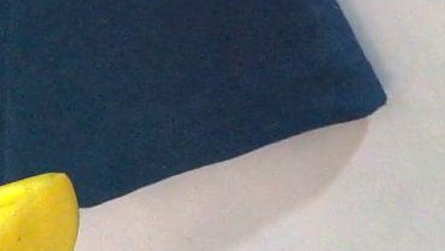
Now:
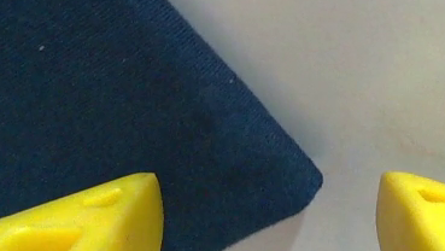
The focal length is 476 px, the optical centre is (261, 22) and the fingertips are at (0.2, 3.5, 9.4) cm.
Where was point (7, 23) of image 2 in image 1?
out of view
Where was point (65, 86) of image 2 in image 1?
out of view
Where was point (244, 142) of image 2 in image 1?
[334, 52]
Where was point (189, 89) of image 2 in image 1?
[305, 3]
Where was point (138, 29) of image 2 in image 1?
out of view
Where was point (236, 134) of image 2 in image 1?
[330, 44]
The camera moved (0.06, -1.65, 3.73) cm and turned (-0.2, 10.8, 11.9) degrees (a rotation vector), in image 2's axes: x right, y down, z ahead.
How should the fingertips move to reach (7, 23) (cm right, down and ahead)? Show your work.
In image 1: out of view, so can't triangulate
Estimated depth ≈ 9.6 cm
Right of the camera = (x - centre x) · depth / focal length = (7 - 261) · 9.6 / 476 = -5.1 cm
Down from the camera = (y - centre y) · depth / focal length = (23 - 22) · 9.6 / 476 = 0.0 cm
Offset = (right, down, depth) - fingertips = (-5.1, 0.0, 9.6) - (0.2, 3.5, 9.4) = (-5.3, -3.5, 0.2) cm
Between the fingers? no
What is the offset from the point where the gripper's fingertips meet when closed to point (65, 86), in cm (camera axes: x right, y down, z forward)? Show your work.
In image 1: out of view, so can't triangulate
Estimated depth ≈ 9.9 cm
Right of the camera = (x - centre x) · depth / focal length = (65 - 261) · 9.9 / 476 = -4.1 cm
Down from the camera = (y - centre y) · depth / focal length = (86 - 22) · 9.9 / 476 = 1.3 cm
Offset = (right, down, depth) - fingertips = (-4.1, 1.3, 9.9) - (0.2, 3.5, 9.4) = (-4.3, -2.2, 0.5) cm
Between the fingers? maybe
